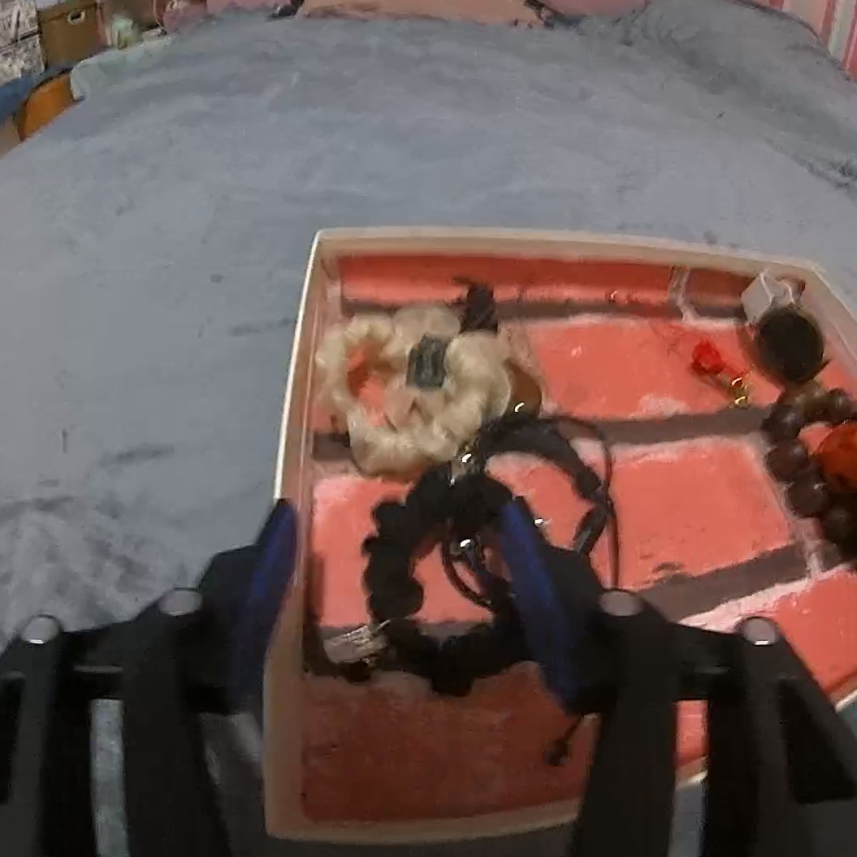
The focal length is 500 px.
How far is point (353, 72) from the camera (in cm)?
59.4
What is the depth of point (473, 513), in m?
0.147
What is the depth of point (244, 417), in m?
0.197
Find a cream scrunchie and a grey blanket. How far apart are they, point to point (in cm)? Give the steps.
Cream scrunchie: pixel (429, 423), depth ≈ 17.2 cm
Grey blanket: pixel (41, 416), depth ≈ 19.3 cm
Gap in the image plane ≈ 17.9 cm
Depth gap = 19.3 - 17.2 = 2.1 cm
Total distance = √(gap in the image plane² + depth gap²) = √(17.9² + 2.1²) = 18.0 cm
